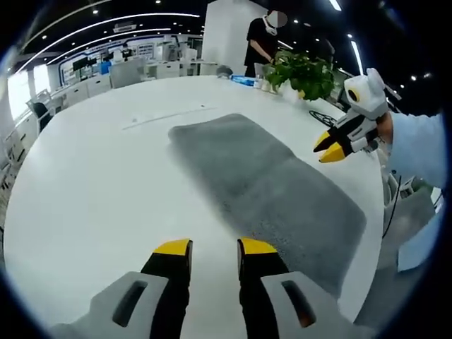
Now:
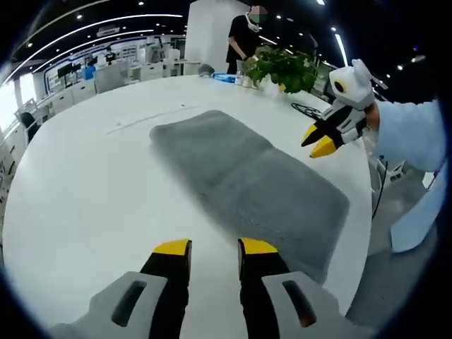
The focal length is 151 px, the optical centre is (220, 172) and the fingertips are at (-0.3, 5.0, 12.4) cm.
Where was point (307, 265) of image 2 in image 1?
[324, 281]
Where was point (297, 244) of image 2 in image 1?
[316, 260]
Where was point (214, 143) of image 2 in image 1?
[236, 148]
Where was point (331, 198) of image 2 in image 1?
[350, 213]
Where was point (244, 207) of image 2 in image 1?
[269, 220]
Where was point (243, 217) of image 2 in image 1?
[267, 230]
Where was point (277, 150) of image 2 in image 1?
[298, 159]
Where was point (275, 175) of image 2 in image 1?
[297, 186]
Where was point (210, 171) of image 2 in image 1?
[230, 176]
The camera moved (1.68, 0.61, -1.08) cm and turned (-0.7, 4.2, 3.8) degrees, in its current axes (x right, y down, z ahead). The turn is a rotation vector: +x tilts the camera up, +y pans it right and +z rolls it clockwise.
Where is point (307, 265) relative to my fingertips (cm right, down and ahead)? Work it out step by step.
Match in image 1: (324, 281)
Lens distortion: too large to triangulate
Depth ≈ 12.2 cm
Right of the camera ≈ 9.6 cm
Down from the camera ≈ 10.3 cm
Offset = (right, down, depth) - fingertips = (9.6, 10.3, 12.2) - (-0.3, 5.0, 12.4) = (9.9, 5.3, -0.2) cm
Would closing now pinch that exact spot? no
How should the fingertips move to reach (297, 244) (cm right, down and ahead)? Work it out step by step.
Match in image 1: (316, 260)
Lens distortion: too large to triangulate
Depth ≈ 13.9 cm
Right of the camera ≈ 8.7 cm
Down from the camera ≈ 8.1 cm
Offset = (right, down, depth) - fingertips = (8.7, 8.1, 13.9) - (-0.3, 5.0, 12.4) = (9.0, 3.1, 1.5) cm
Would closing now pinch that exact spot? no
